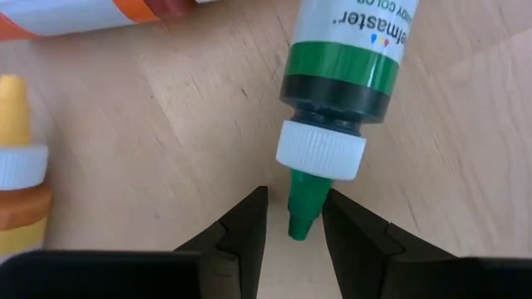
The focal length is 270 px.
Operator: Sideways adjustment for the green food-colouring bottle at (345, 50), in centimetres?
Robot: 1.1 centimetres right
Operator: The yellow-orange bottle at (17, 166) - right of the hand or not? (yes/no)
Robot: No
